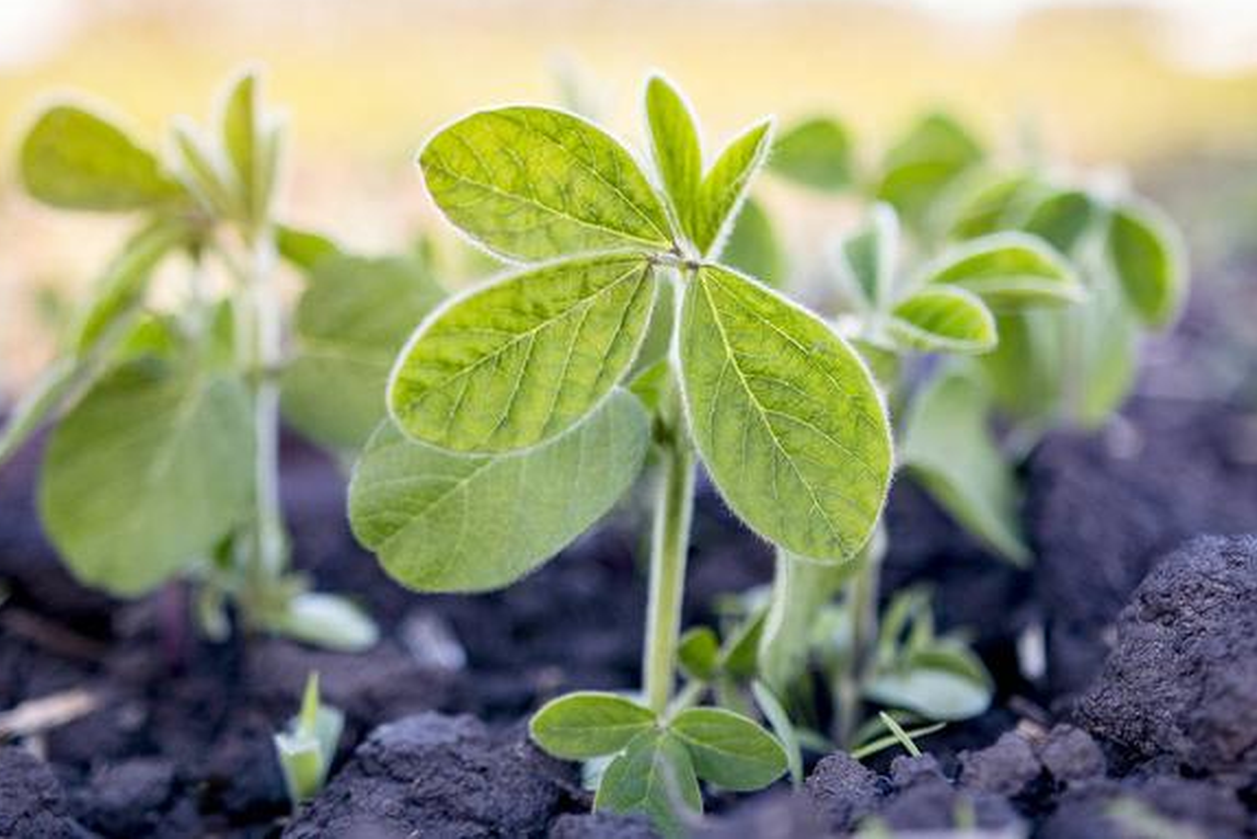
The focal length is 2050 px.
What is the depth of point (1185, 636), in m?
0.268
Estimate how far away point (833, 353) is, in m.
0.252
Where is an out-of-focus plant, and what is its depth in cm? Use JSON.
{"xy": [200, 364], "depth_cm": 34.4}
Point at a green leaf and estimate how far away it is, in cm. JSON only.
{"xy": [491, 500], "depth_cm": 27.0}
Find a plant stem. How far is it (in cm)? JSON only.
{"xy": [263, 417], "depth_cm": 35.0}
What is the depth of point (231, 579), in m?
0.363
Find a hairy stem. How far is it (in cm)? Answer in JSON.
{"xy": [669, 570], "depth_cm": 28.1}
